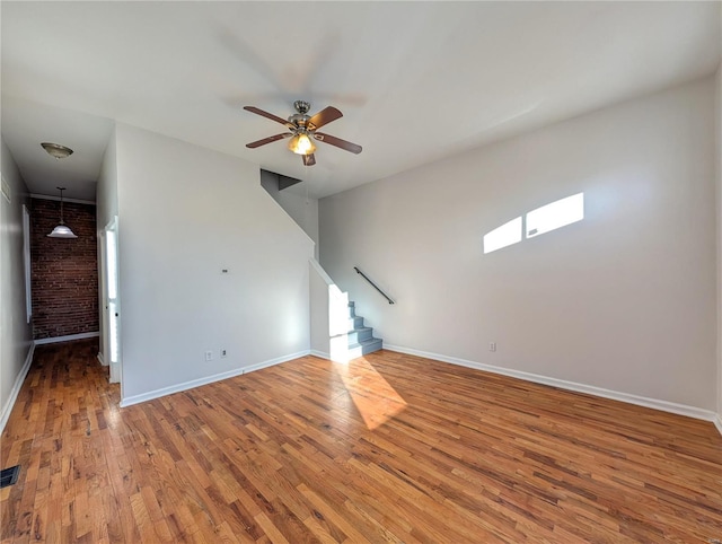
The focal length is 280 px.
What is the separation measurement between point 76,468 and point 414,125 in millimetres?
4288

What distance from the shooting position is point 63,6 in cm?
173

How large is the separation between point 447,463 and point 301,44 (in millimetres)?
3220

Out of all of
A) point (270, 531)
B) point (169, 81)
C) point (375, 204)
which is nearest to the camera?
point (270, 531)

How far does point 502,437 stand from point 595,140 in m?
3.16

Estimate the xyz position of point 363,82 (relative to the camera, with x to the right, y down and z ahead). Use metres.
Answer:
(0.02, -1.66, 2.49)

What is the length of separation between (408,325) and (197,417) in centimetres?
316

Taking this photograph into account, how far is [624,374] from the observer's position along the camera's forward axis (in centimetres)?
294

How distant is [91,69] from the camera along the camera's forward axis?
89.2 inches

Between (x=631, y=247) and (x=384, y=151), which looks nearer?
(x=631, y=247)

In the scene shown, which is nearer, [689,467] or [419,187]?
[689,467]

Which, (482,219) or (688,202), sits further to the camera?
(482,219)

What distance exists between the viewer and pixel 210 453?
2229mm

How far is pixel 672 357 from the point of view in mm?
2707

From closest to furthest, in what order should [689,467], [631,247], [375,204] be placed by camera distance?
1. [689,467]
2. [631,247]
3. [375,204]

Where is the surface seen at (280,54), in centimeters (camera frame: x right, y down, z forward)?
(-61, -164, 215)

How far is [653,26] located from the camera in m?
1.97

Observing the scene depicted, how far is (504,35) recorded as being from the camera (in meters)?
2.02

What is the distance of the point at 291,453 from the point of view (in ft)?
7.25

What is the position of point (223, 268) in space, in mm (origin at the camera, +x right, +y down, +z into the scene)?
(-1865, -54, 3863)

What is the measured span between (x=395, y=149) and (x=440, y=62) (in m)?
1.62

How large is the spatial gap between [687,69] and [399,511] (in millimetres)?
4114

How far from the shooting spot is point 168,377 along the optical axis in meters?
3.34
